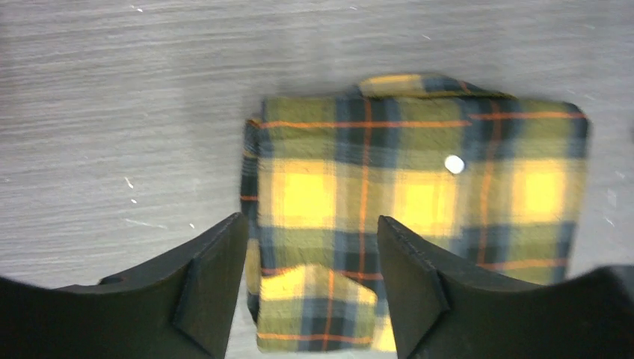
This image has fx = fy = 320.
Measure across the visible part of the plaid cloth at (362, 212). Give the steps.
Actual size ≈ 29.6 cm
Endpoints: (244, 212), (579, 212)
Apparent size = 579 - 244 = 335 px
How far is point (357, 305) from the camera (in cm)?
28.6
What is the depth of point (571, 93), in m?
0.303
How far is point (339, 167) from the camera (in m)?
0.253
